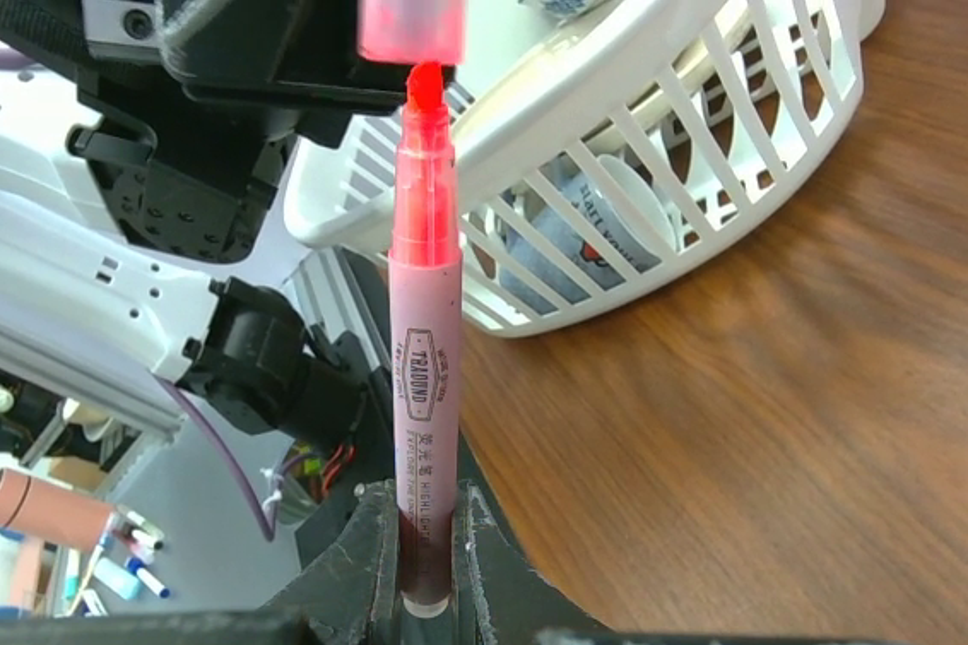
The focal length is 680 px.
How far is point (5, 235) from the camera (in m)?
0.375
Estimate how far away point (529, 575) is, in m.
0.093
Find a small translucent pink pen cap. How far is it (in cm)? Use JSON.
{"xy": [404, 29], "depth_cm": 7.6}
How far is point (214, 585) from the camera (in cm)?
58.3
